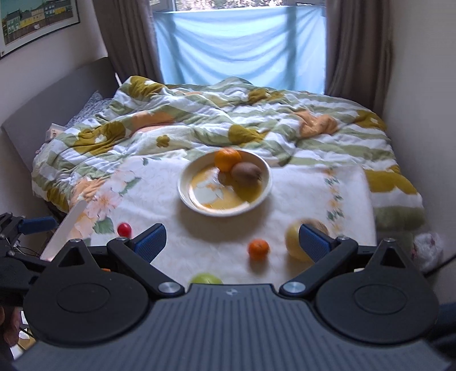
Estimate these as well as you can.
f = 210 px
closer to camera: the small orange mandarin or the cream ceramic bowl?
the small orange mandarin
I'm curious how wide the small orange mandarin is. Use centimetres.
3.4 centimeters
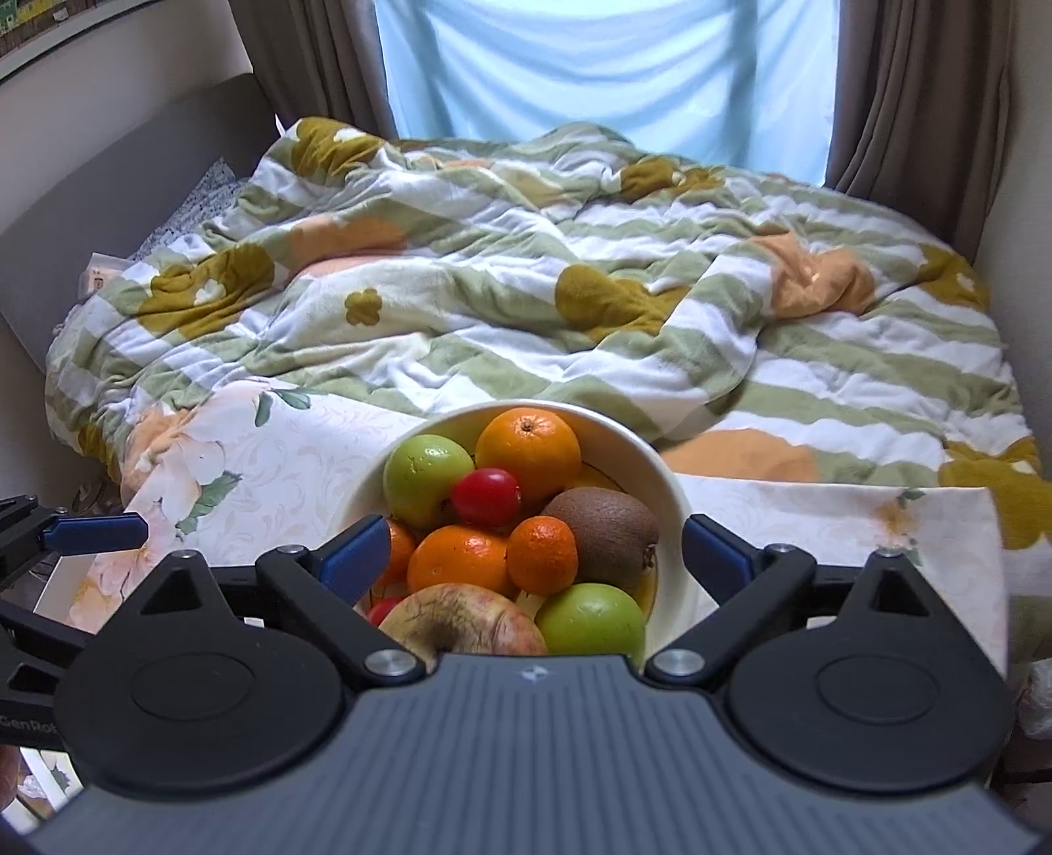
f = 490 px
I'm curious how wide the small tangerine is. Use centimetres.
3.1 centimeters
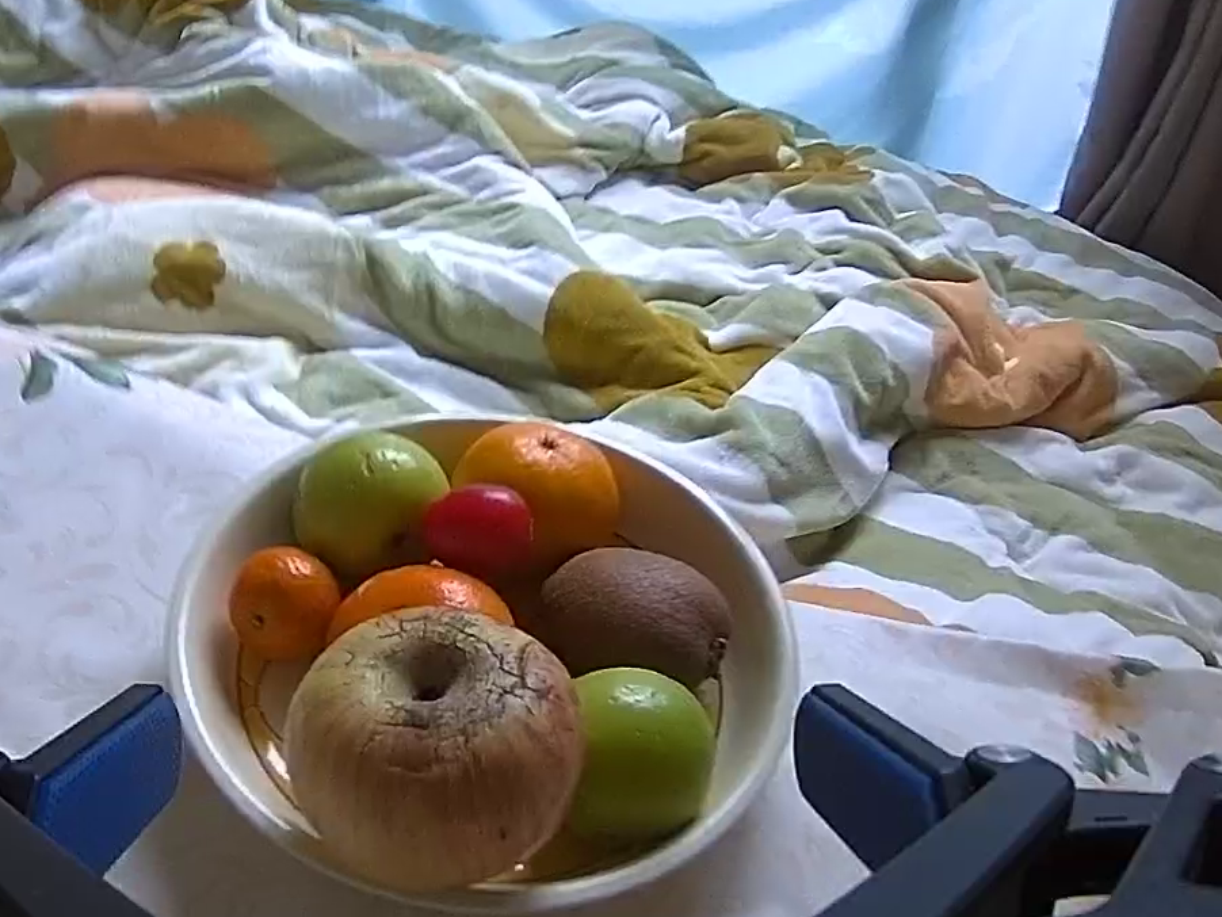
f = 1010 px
I'm curious how wide the big wrinkled apple @ (434, 751) is. Use centimetres.
6.9 centimeters
